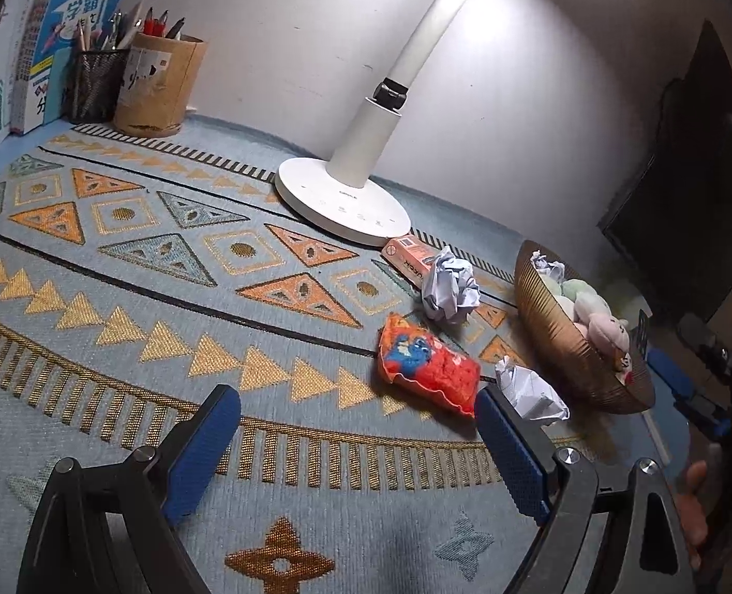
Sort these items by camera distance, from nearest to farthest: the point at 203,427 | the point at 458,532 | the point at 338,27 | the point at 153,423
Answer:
the point at 203,427
the point at 153,423
the point at 458,532
the point at 338,27

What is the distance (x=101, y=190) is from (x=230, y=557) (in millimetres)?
266

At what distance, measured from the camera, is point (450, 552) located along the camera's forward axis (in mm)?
123

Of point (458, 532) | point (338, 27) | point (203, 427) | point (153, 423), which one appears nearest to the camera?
point (203, 427)

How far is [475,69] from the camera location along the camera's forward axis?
0.33 meters

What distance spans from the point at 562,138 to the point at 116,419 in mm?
597

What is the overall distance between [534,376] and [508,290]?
0.19 m

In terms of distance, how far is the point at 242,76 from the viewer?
31.0cm

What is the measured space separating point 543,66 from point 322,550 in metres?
0.56

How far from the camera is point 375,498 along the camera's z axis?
0.13 m

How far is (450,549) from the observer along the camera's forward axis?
0.12 meters

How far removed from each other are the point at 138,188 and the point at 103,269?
0.334 ft

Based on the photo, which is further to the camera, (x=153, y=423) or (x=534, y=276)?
(x=534, y=276)

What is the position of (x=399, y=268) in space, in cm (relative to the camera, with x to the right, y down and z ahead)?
(3.1, -2.6, 29.4)

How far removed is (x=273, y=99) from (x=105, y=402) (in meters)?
0.38

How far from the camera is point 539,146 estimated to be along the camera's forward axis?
401mm

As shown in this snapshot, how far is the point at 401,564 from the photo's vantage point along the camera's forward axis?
11.0 cm

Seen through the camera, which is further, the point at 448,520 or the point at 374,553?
the point at 448,520

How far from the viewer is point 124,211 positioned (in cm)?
18.0

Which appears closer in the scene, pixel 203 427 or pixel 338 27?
pixel 203 427

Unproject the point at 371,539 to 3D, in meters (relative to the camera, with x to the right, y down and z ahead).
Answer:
(0.004, 0.112, 0.116)

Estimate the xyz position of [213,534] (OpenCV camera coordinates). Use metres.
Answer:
(-0.059, 0.094, 0.088)

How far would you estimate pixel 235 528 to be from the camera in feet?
0.31
